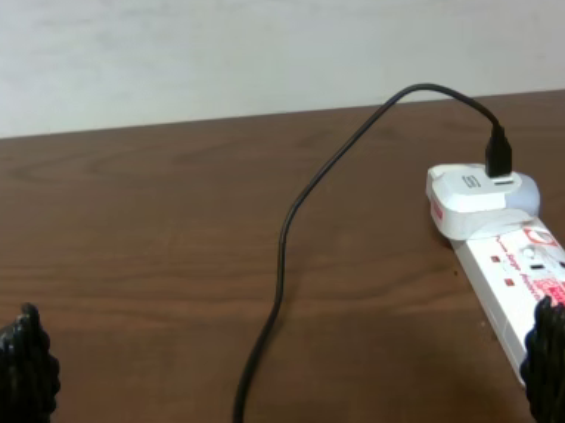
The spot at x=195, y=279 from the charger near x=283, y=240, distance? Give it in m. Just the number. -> 0.076
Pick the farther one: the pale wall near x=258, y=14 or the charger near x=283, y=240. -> pale wall
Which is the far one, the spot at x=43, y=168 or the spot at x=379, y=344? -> spot at x=43, y=168
